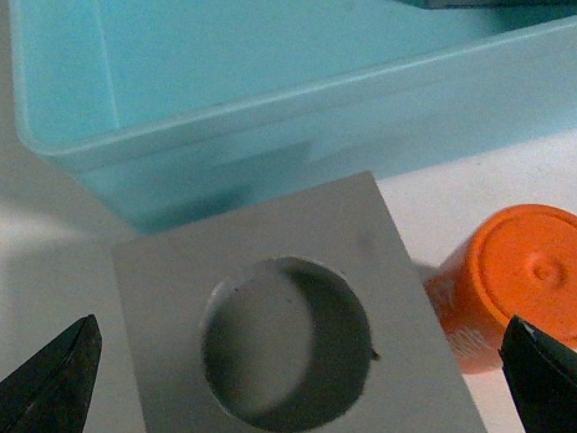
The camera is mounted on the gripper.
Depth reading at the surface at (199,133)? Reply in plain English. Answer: Looking through the camera, the surface at (199,133) is about 0.156 metres away.
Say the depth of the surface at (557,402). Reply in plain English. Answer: Measured from the camera, the surface at (557,402) is 0.088 metres away.
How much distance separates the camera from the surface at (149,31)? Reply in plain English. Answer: In this image, the depth of the surface at (149,31) is roughly 0.290 metres.
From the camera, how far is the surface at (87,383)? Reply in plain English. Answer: The depth of the surface at (87,383) is 0.092 metres.
